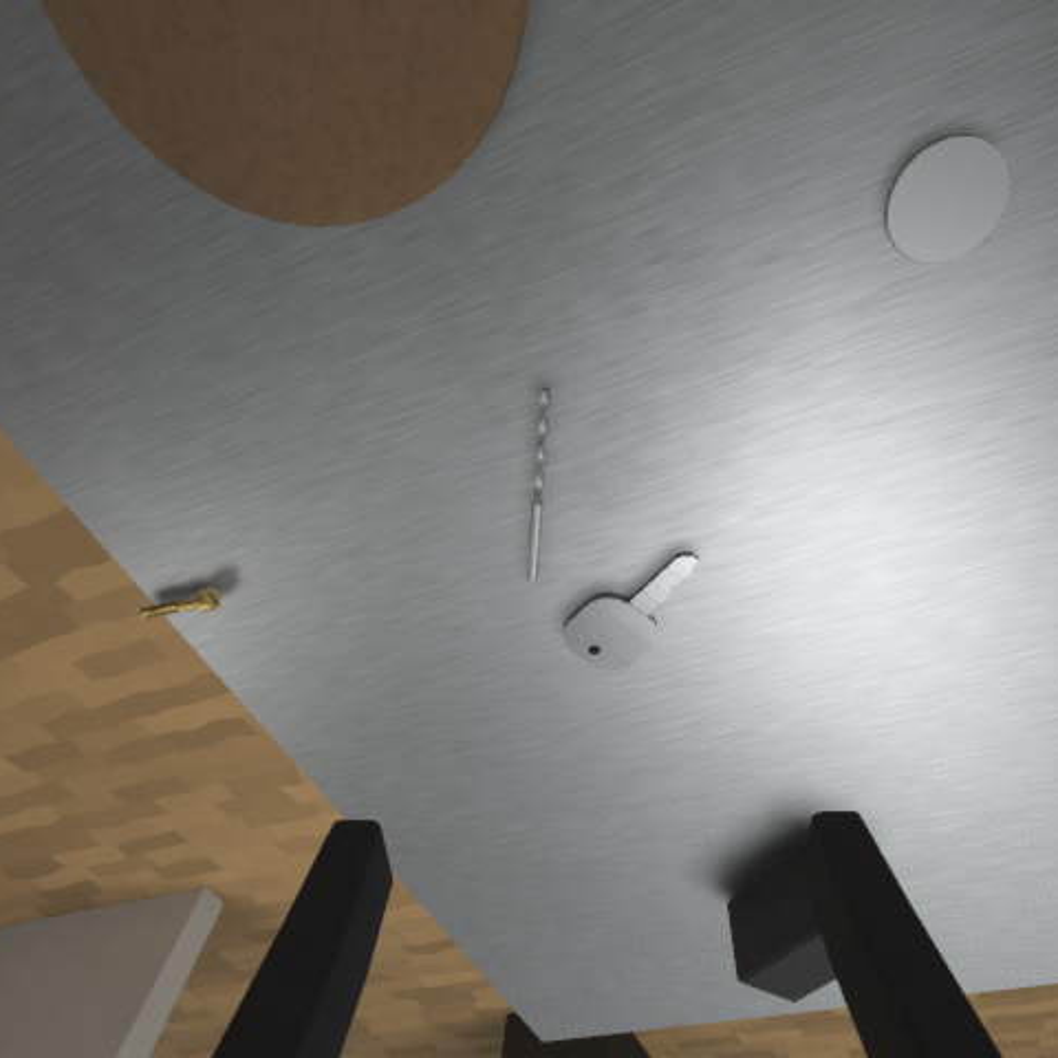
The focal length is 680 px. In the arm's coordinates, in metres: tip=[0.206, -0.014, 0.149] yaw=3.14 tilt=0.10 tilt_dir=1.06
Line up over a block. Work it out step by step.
Block: at (779, 935)
Spot straight below the gripper: (603, 586)
Offset right in the picture ≈ 0.067 m
Offset up in the picture ≈ -0.150 m
Picture right, in the arm's axes = (cos(yaw), sin(yaw)) = (cos(3.14), sin(3.14)) = (-1.000, 0.002)
Picture up, in the arm's axes = (-sin(yaw), cos(yaw)) = (-0.002, -1.000)
Move = offset right · picture right + offset up · picture up = 0.067 · (-1.000, 0.002) + (-0.150) · (-0.002, -1.000) = (-0.067, 0.150) m
Target = tip + move = (0.206, -0.014) + (-0.067, 0.150) = (0.139, 0.136) m
Length of the move = √((-0.067)² + 0.150²) = 0.164 m
Lined up already (within 0.02 m)? 0.164 ≥ 0.02, so no
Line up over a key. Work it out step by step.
Key: at (622, 620)
Spot straight below the gripper: (603, 586)
Offset right in the picture ≈ 0.006 m
Offset up in the picture ≈ -0.011 m
Picture right, in the arm's axes = (cos(yaw), sin(yaw)) = (cos(3.14), sin(3.14)) = (-1.000, 0.002)
Picture up, in the arm's axes = (-sin(yaw), cos(yaw)) = (-0.002, -1.000)
Move = offset right · picture right + offset up · picture up = 0.006 · (-1.000, 0.002) + (-0.011) · (-0.002, -1.000) = (-0.006, 0.011) m
Target = tip + move = (0.206, -0.014) + (-0.006, 0.011) = (0.200, -0.003) m
Length of the move = √((-0.006)² + 0.011²) = 0.013 m
Lined up already (within 0.02 m)? 0.013 < 0.02, so yes
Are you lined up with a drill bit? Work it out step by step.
Drill bit: at (538, 488)
Spot straight below the gripper: (603, 586)
Offset right in the picture ≈ -0.017 m
Offset up in the picture ≈ 0.036 m
Picture right, in the arm's axes = (cos(yaw), sin(yaw)) = (cos(3.14), sin(3.14)) = (-1.000, 0.002)
Picture up, in the arm's axes = (-sin(yaw), cos(yaw)) = (-0.002, -1.000)
Move = offset right · picture right + offset up · picture up = -0.017 · (-1.000, 0.002) + 0.036 · (-0.002, -1.000) = (0.017, -0.036) m
Target = tip + move = (0.206, -0.014) + (0.017, -0.036) = (0.223, -0.050) m
Length of the move = √(0.017² + (-0.036)²) = 0.040 m
Lined up (within 0.02 m)? 0.040 ≥ 0.02, so no
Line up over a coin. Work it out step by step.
Coin: at (946, 199)
Spot straight below the gripper: (603, 586)
Offset right in the picture ≈ 0.076 m
Offset up in the picture ≈ 0.107 m
Picture right, in the arm's axes = (cos(yaw), sin(yaw)) = (cos(3.14), sin(3.14)) = (-1.000, 0.002)
Picture up, in the arm's axes = (-sin(yaw), cos(yaw)) = (-0.002, -1.000)
Move = offset right · picture right + offset up · picture up = 0.076 · (-1.000, 0.002) + 0.107 · (-0.002, -1.000) = (-0.076, -0.107) m
Target = tip + move = (0.206, -0.014) + (-0.076, -0.107) = (0.130, -0.121) m
Length of the move = √((-0.076)² + (-0.107)²) = 0.131 m
Lined up already (within 0.02 m)? 0.131 ≥ 0.02, so no
